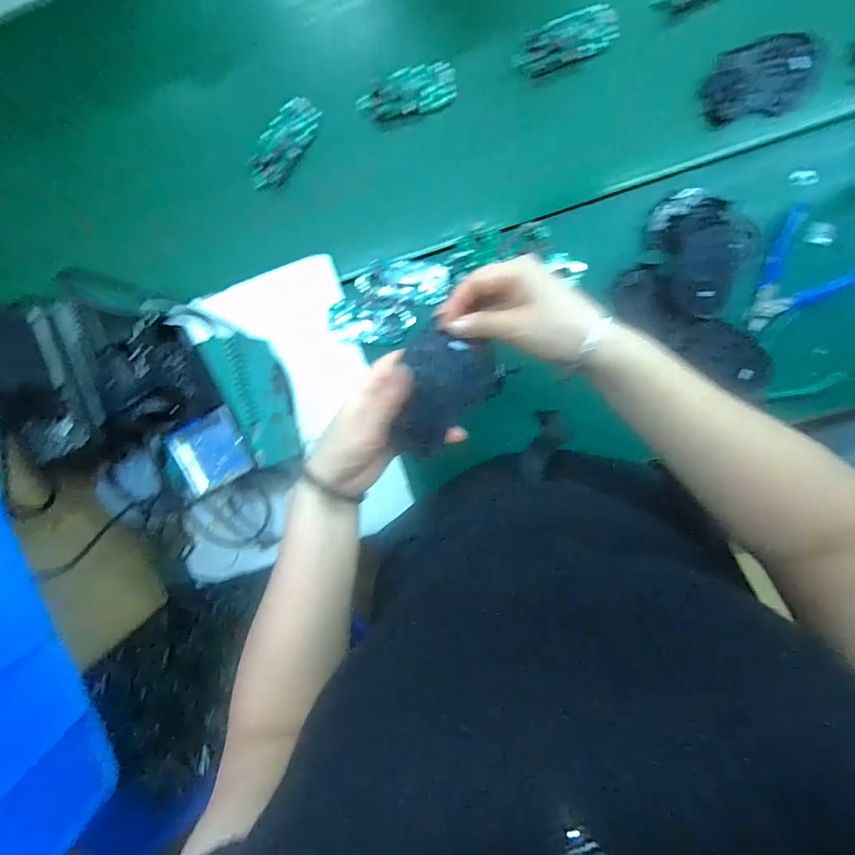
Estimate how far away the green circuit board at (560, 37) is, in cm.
46.4
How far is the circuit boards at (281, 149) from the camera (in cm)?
50.2
